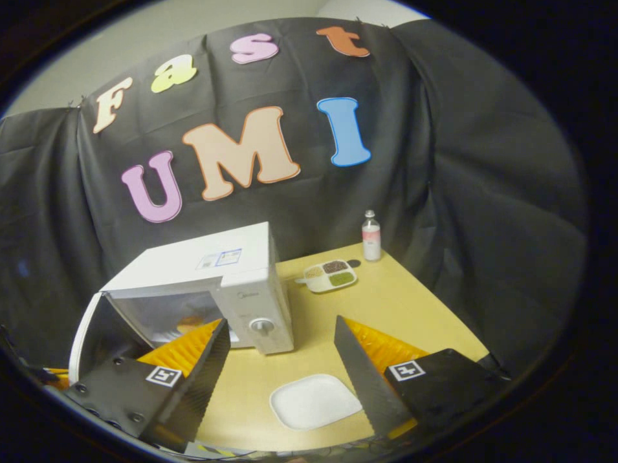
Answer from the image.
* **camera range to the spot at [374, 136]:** 71.2 cm
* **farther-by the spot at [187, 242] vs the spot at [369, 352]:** 44.3 cm
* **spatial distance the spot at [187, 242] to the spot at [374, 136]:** 79.6 cm
